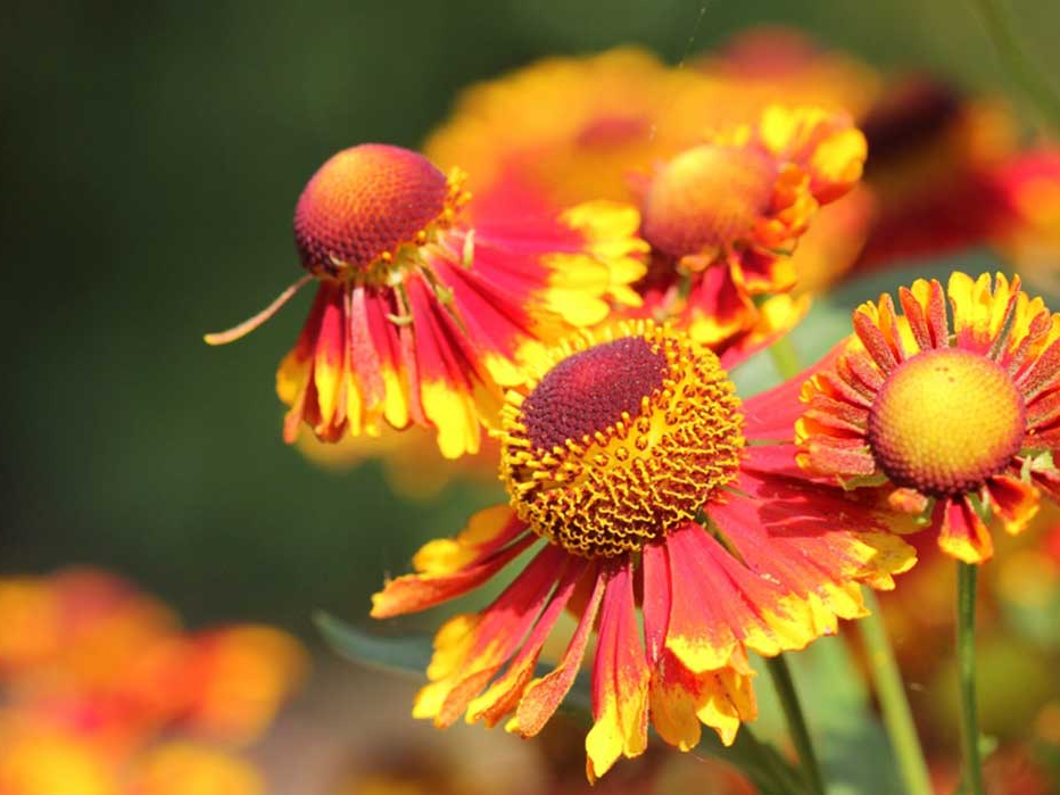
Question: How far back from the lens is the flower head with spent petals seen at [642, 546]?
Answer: Approximately 19.2 cm

